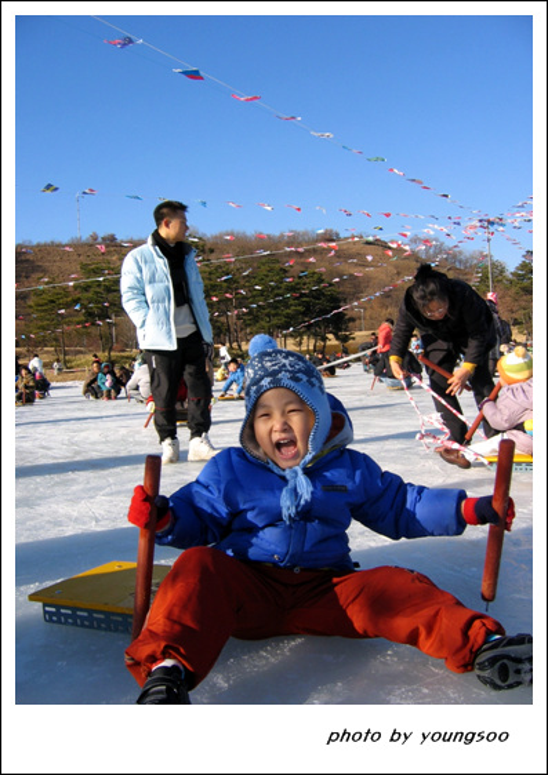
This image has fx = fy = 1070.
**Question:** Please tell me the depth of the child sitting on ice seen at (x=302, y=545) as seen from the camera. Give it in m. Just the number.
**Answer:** 1.91

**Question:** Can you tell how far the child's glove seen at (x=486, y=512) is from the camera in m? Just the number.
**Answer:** 1.81

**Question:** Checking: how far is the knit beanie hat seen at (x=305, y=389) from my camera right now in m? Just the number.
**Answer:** 1.98

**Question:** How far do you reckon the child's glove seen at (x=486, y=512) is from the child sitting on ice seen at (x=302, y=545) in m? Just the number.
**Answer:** 0.33

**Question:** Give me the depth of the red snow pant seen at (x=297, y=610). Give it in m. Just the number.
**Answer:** 1.89

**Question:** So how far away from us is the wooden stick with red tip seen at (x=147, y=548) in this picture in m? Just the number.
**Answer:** 1.78

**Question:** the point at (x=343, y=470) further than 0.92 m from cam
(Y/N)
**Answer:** Y

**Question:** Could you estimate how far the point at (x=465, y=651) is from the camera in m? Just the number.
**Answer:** 1.70

